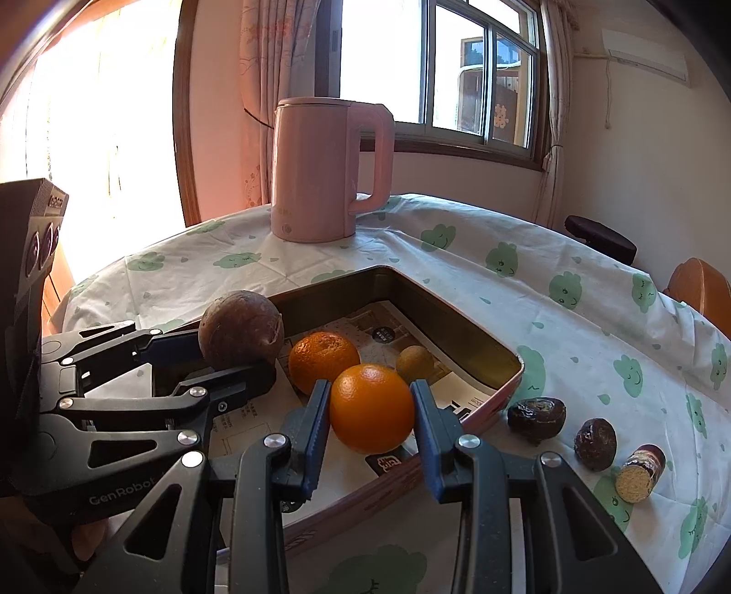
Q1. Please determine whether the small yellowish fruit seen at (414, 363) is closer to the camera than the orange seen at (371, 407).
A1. Nope

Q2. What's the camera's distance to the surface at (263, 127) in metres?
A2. 0.743

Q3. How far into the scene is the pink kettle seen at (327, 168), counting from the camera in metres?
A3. 0.345

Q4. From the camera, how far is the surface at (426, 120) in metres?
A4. 1.173

